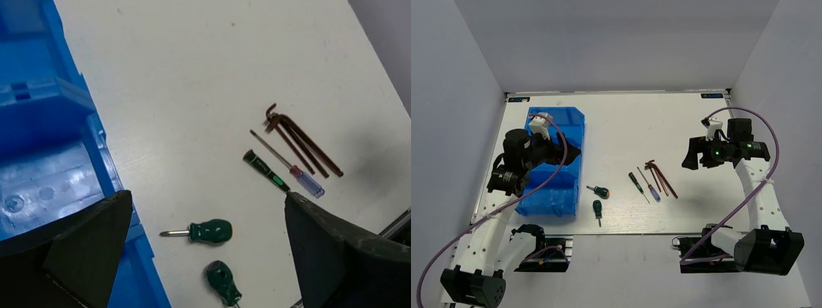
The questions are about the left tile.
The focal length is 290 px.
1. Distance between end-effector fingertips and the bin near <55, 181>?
The gap between the jaw tips and the bin near <55, 181> is about 27.3 cm.
